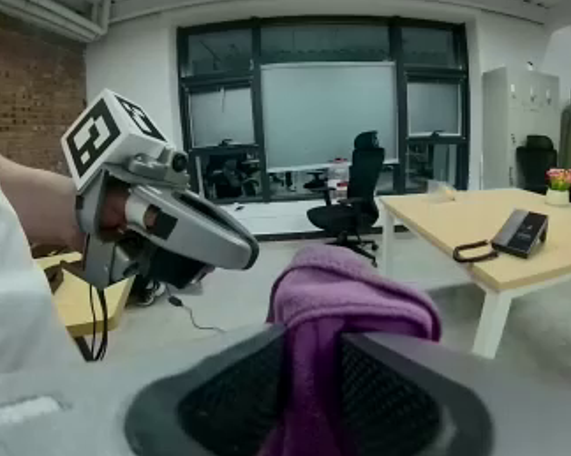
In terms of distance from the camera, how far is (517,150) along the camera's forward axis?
207.6cm

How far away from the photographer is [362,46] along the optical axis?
2564mm

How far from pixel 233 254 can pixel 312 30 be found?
128.62 inches

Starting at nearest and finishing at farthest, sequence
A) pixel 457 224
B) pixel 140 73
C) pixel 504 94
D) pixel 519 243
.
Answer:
pixel 519 243, pixel 457 224, pixel 504 94, pixel 140 73

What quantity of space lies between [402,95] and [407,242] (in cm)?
166.2

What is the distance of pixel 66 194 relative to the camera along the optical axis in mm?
201

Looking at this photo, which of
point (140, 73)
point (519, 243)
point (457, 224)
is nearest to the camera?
point (519, 243)

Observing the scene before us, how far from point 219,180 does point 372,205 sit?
5.915 ft

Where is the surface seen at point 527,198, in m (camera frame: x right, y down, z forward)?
(1.329, -0.137, 1.130)

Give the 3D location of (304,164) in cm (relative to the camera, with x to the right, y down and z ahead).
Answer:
(20.6, -71.9, 296.1)

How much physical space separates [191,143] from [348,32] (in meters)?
2.219

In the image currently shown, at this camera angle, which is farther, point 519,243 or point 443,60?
point 443,60

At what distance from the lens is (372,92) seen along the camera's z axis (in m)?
2.679

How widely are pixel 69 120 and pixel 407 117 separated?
3.773 metres

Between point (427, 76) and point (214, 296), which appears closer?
point (214, 296)

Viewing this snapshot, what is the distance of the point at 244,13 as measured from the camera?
233.4 centimetres

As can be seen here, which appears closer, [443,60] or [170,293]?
[170,293]

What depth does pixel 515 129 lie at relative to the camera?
2.020 m

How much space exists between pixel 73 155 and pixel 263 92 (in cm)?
293.4

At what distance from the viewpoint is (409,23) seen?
2.375m

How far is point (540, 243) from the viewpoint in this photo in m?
0.626

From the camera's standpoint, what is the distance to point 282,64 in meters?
2.640

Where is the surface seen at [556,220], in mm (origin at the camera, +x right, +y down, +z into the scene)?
(1094, 0, 781)
